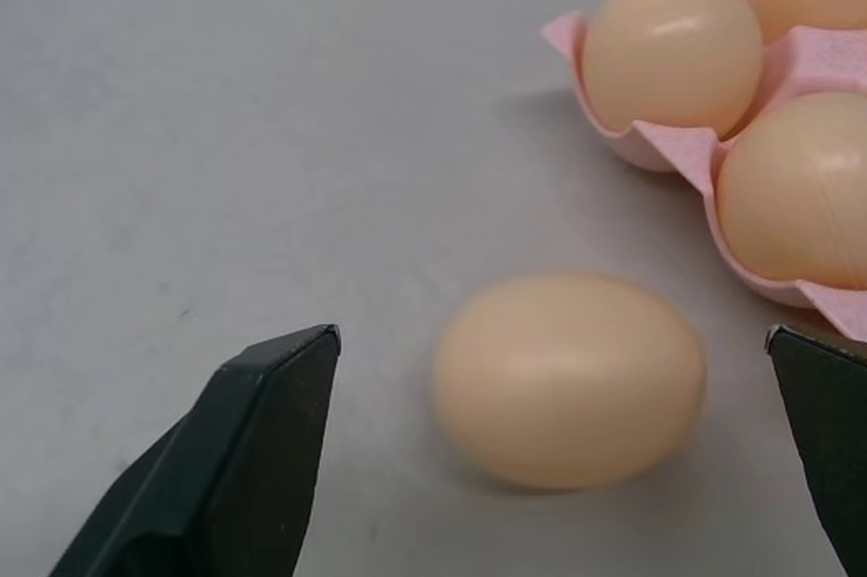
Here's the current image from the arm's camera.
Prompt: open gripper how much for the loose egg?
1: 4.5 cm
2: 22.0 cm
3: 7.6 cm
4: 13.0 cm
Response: 1

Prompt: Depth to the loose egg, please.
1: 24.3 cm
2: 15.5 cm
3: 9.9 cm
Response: 3

